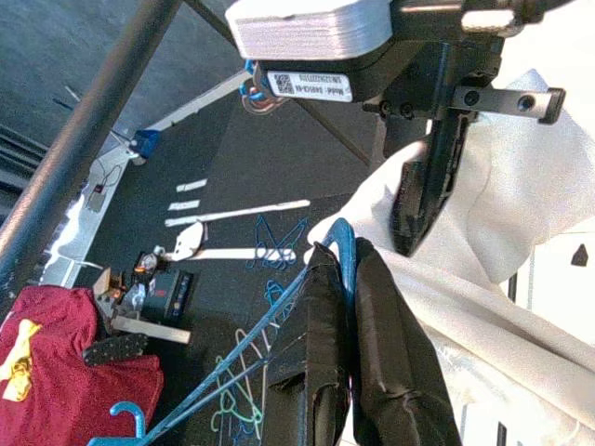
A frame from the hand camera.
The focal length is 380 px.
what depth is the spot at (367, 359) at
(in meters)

0.064 m.

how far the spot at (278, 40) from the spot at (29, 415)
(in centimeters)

139.5 cm.

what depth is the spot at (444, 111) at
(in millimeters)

159 mm.

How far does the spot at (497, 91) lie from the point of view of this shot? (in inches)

5.9 in.

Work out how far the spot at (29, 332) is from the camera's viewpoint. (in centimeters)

118.6 cm.

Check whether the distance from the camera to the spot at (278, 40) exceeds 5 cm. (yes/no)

Yes.

